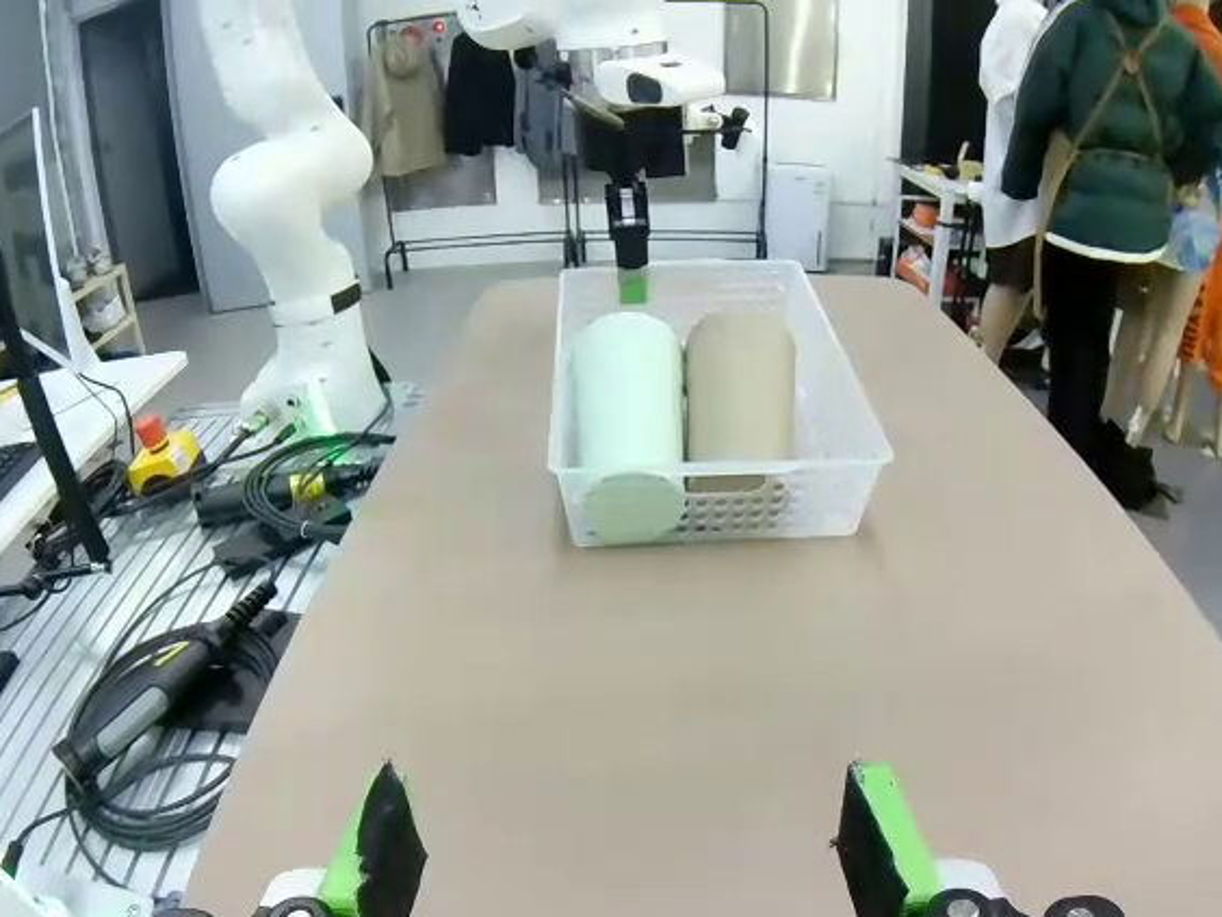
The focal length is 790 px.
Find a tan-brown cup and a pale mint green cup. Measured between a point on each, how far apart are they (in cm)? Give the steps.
Tan-brown cup: pixel (739, 389), depth ~ 52.1 cm
Pale mint green cup: pixel (627, 421), depth ~ 49.3 cm
Gap across the image ~ 8.0 cm
Depth gap = 52.1 - 49.3 = 2.8 cm
Straight-line distance = sqrt(gap across the image**2 + depth gap**2) = sqrt(8.0**2 + 2.8**2) = 8.5 cm
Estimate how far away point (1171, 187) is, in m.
1.483
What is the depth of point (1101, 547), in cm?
50.4
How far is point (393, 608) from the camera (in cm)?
47.3
